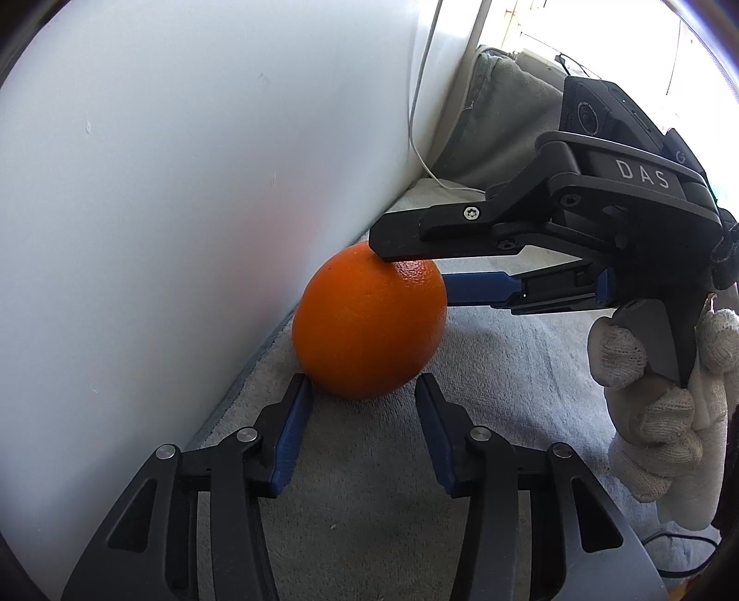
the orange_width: 0.06 metres
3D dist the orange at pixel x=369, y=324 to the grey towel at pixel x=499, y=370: 0.11 metres
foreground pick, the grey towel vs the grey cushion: the grey towel
